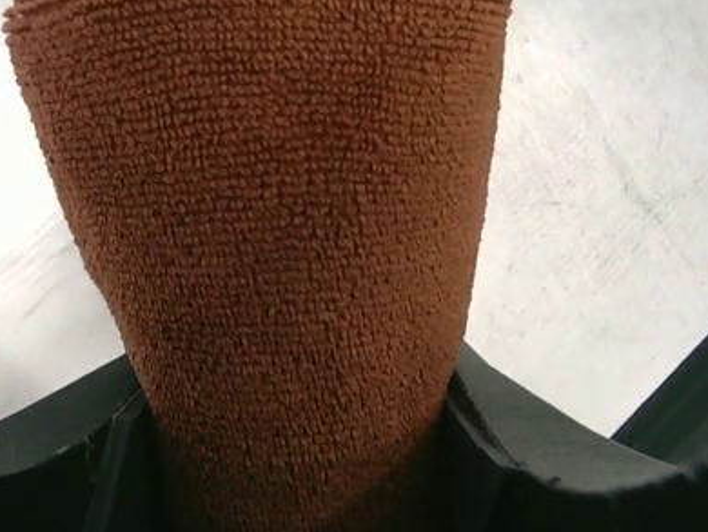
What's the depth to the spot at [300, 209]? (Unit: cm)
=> 7.8 centimeters.
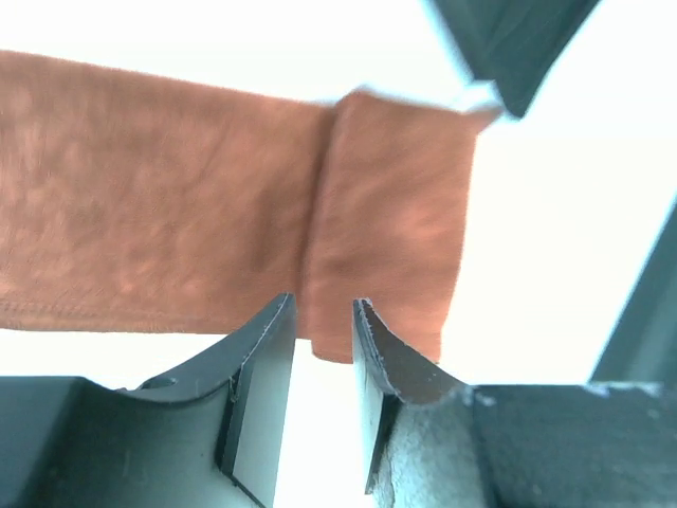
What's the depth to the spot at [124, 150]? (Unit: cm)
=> 23.5 centimeters.
